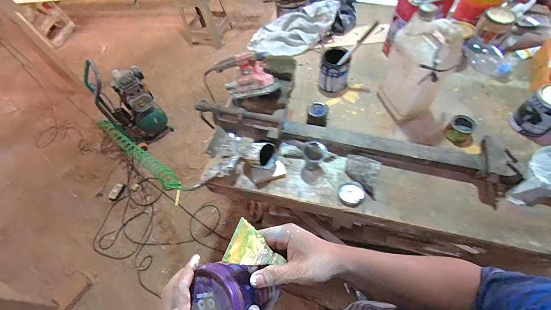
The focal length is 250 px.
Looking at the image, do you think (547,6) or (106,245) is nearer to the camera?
(547,6)

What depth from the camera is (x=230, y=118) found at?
2.810 ft

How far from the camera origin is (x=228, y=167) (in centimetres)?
75.9

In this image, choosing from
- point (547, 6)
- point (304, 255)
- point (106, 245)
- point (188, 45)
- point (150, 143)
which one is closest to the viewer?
point (304, 255)

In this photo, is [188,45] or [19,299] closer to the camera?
[19,299]

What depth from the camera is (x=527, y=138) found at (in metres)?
0.813

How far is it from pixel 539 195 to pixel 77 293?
6.779ft

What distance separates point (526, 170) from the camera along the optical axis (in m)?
0.677

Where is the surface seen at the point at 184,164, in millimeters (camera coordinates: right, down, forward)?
(-648, 70, 1754)

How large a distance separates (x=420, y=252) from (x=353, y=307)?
1.061 meters

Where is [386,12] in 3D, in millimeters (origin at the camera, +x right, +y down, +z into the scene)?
(475, -612, 1062)

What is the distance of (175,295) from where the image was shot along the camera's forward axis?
317 mm

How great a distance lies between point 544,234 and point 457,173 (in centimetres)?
25.0

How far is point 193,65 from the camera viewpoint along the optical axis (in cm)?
219.1

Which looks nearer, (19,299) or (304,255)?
(304,255)

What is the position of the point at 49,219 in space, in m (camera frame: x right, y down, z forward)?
(-1.520, 0.437, 1.665)

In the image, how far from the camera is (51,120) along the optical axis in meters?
2.017

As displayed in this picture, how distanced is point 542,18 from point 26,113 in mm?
3425

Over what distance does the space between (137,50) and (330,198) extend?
8.124 ft

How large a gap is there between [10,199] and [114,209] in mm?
837

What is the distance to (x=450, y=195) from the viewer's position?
74.1cm

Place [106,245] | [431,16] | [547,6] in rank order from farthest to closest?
[106,245] > [547,6] > [431,16]

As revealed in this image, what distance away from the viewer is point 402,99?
0.845 metres
